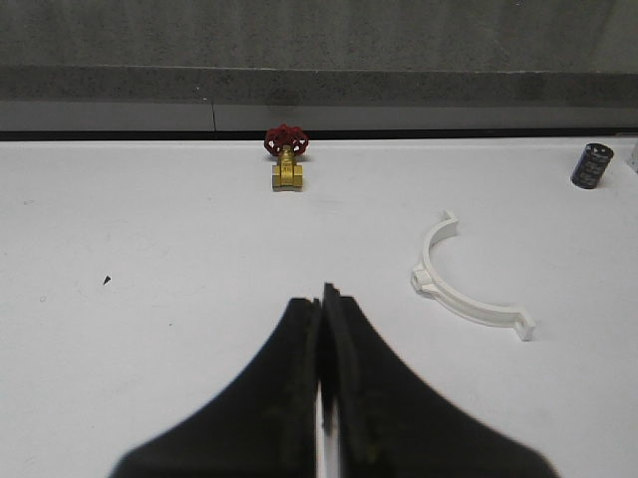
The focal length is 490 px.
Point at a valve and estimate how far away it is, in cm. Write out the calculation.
Pixel: (286, 141)
Edge pixels: (286, 124), (286, 188)
Size in pixels = 188 − 124 = 64 px
Actual size ≈ 7.4 cm
Depth = focal length × actual size / size in pixels = 490 × 7.4 / 64 = 56.7 cm
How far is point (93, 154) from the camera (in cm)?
57.6
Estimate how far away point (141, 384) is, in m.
0.363
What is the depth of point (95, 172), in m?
0.550
